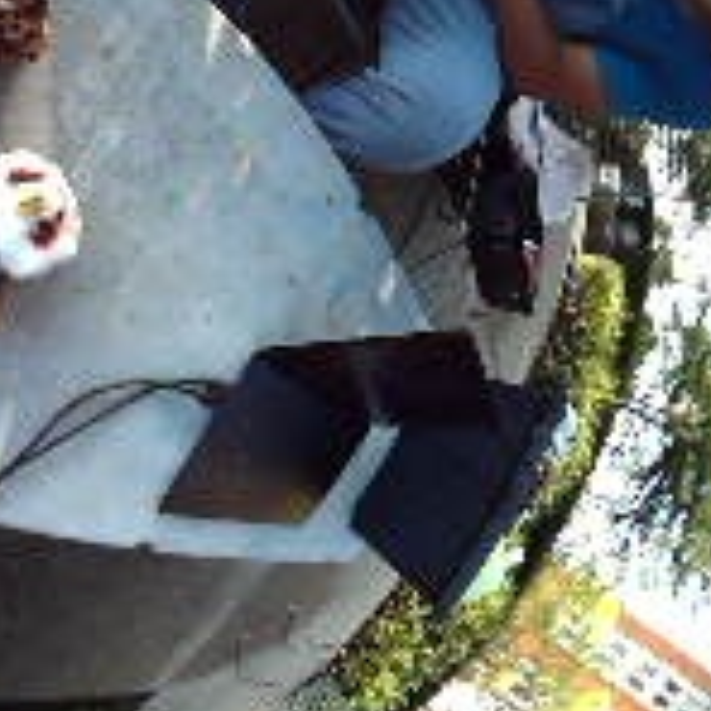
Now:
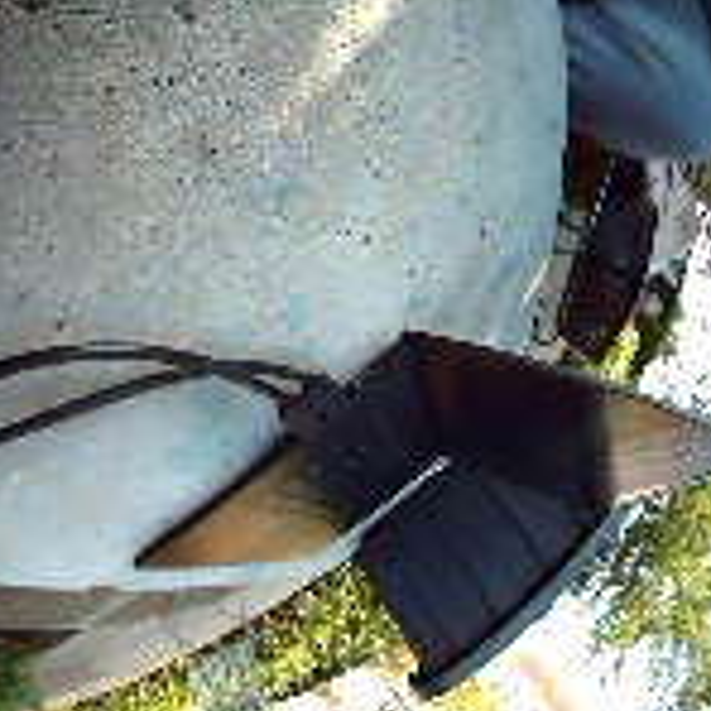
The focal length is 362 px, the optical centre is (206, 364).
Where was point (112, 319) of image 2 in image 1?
[117, 375]
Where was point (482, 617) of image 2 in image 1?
[457, 540]
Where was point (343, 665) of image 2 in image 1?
[435, 681]
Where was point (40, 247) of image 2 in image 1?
[91, 357]
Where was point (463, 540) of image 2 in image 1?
[426, 489]
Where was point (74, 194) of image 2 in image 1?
[97, 340]
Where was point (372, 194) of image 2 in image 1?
[203, 304]
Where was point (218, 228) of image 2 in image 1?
[144, 337]
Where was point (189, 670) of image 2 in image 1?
out of view
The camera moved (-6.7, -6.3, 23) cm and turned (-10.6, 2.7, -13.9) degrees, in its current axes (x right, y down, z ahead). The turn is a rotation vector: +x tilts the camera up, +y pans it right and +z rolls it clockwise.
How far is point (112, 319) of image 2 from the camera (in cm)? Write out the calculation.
Match in image 1: (117, 375)
Lens distortion: small
Without the rotation = (117, 375) rotated by (10.6, -2.7, 13.9) degrees = (105, 283)
Shift in y = 283 - 319 = -36 px
Pixels from centre = 283 - 364 = -81 px
Depth = (focal length × move down - pixels from centre × move ahead) / shift = (362 × (-6.3) - (-81) × 23) / (-36) = (-2280.6 - (-1863)) / (-36) = -417.6 / (-36) = 11.6 cm
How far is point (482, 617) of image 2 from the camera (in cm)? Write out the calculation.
Match in image 1: (457, 540)
Lens distortion: too large to triangulate
Depth by eye ≈ 38.2 cm
